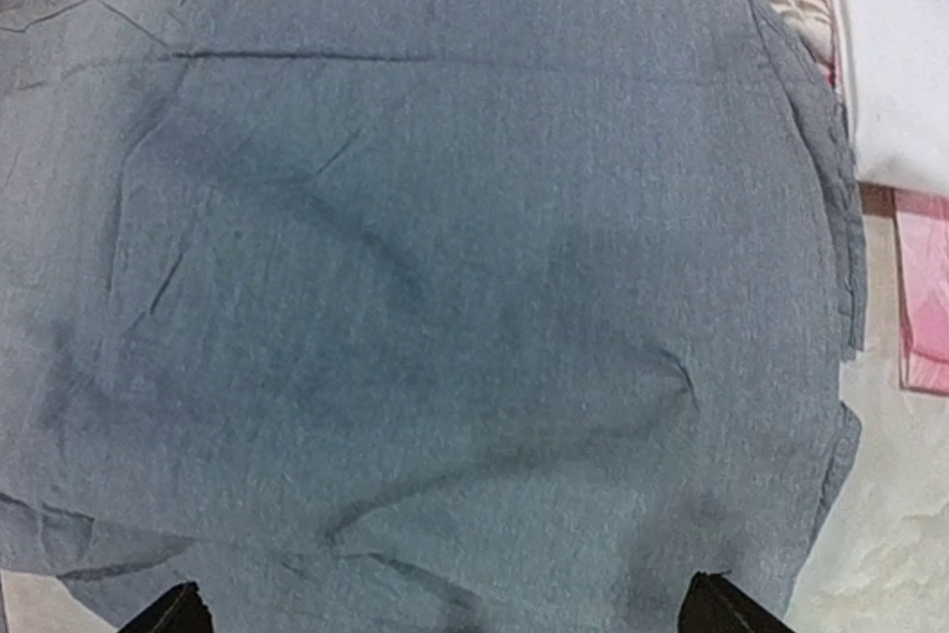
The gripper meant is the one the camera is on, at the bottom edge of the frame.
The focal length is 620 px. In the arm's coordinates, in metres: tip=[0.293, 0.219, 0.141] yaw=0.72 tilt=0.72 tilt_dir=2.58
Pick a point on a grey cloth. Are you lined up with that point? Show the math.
Grey cloth: pixel (407, 283)
Going straight down, the gripper lands at: (531, 534)
Gap right in the image ≈ -0.045 m
Gap up in the image ≈ 0.098 m
Image right, in the arm's axes = (cos(yaw), sin(yaw)) = (cos(0.72), sin(0.72)) = (0.752, 0.659)
Image up, in the arm's axes = (-sin(yaw), cos(yaw)) = (-0.659, 0.752)
Move = gap right × image right + gap up × image up = -0.045 × (0.752, 0.659) + 0.098 × (-0.659, 0.752) = (-0.098, 0.044) m
Goal = tip + move = (0.293, 0.219) + (-0.098, 0.044) = (0.195, 0.263) m
Distance to move = √((-0.098)² + 0.044²) = 0.107 m
Lined up (within 0.02 m)? 0.107 ≥ 0.02, so no
